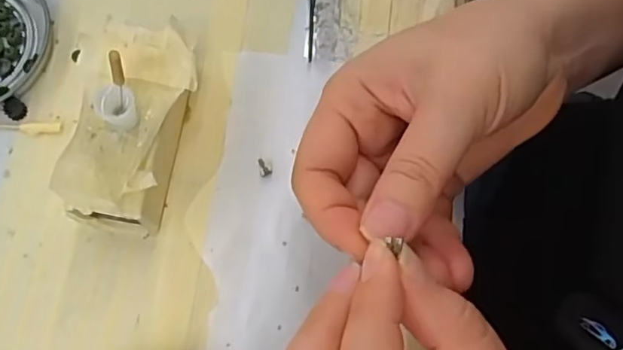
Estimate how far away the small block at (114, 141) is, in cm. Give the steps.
Opposite edges: (150, 29), (99, 224)
True size ≈ 8.3 cm
Size in pixels = √((150 - 99)² + (224 - 29)²) = 202 px
Focal length ≈ 580 px
Depth = focal length × true size / size in pixels = 580 × 8.3 / 202 = 23.8 cm
